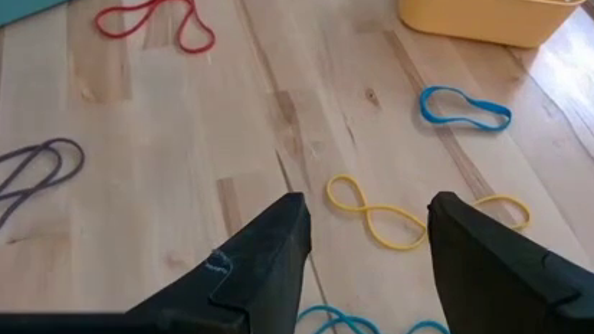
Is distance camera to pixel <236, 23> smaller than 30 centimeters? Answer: No.
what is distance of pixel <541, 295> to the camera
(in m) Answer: Approx. 0.062 meters.
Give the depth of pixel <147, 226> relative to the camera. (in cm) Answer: Approx. 29.2 centimeters.
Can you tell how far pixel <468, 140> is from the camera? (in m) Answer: Approx. 0.339 meters.
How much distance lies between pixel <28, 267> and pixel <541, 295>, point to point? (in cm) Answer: Approx. 28.4 centimeters.
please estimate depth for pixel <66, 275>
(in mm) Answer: Approx. 274 millimeters.
